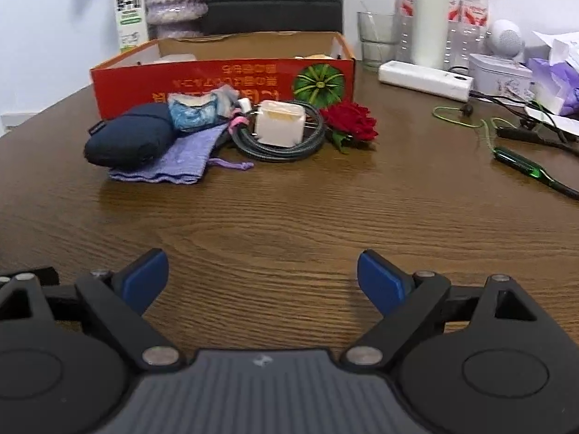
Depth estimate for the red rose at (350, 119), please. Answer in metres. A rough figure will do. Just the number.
0.31
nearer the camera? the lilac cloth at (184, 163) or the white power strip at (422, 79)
lilac cloth
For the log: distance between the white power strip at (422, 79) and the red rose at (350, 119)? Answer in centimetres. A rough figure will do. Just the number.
24
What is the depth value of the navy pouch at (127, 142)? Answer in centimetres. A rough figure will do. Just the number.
28
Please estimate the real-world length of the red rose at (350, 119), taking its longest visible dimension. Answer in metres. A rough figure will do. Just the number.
0.05
